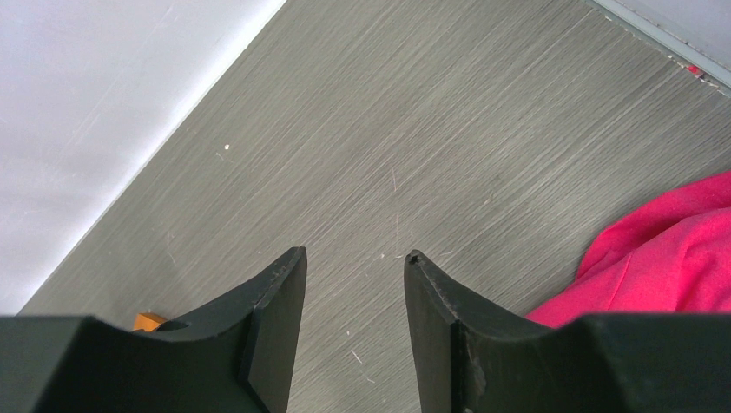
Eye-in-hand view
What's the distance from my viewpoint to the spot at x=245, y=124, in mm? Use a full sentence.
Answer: The spot at x=245, y=124 lies at roughly 510 mm from the camera.
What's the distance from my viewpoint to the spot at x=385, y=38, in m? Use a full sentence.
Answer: The depth of the spot at x=385, y=38 is 0.433 m.
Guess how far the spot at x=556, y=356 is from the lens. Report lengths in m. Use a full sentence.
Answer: The spot at x=556, y=356 appears at a camera distance of 0.041 m.
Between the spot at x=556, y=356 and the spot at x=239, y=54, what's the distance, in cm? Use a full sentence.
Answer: Going straight from the spot at x=556, y=356 to the spot at x=239, y=54 covers 59.5 cm.
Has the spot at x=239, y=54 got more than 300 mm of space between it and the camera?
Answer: yes
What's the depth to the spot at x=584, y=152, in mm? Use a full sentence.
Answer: The estimated depth of the spot at x=584, y=152 from the camera is 320 mm.
